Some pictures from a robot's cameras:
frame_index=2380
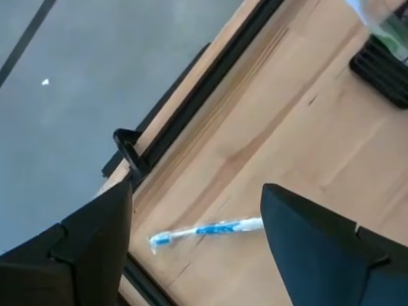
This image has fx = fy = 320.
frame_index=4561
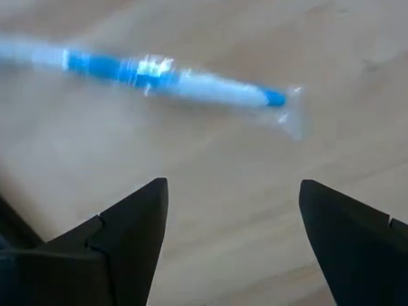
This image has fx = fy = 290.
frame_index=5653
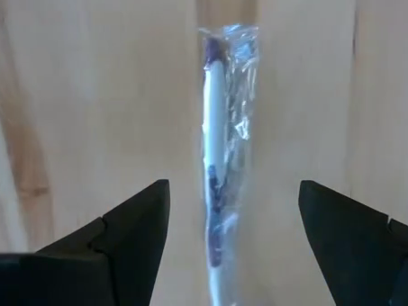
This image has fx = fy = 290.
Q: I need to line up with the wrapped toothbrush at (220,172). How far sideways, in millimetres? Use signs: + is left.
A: 4
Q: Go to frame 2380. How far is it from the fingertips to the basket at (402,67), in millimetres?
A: 319
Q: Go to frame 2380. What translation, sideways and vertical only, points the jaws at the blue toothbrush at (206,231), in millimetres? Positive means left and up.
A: (-38, -190)
